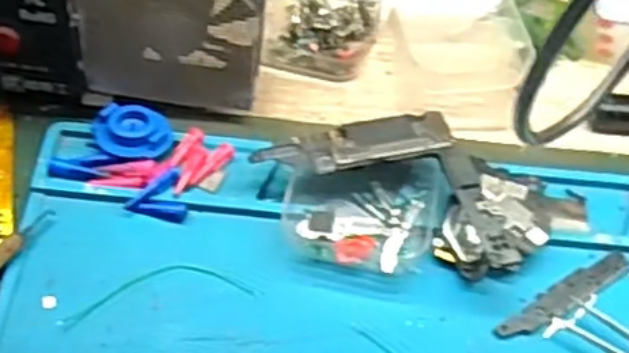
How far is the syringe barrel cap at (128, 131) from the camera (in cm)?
37.9
